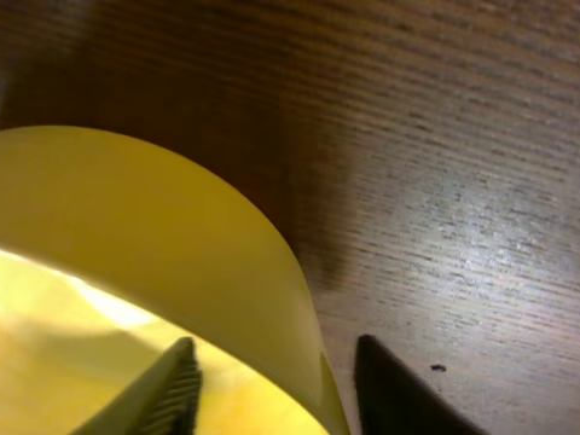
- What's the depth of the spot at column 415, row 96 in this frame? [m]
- 0.073 metres, roughly.
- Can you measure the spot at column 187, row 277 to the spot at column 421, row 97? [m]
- They're about 0.053 metres apart.
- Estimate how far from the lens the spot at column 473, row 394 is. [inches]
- 5.1 inches or so.
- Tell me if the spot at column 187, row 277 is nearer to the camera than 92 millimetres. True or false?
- True
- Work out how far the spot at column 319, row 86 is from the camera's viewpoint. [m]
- 0.073 metres from the camera.
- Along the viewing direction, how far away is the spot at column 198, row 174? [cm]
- About 7.9 centimetres from the camera.
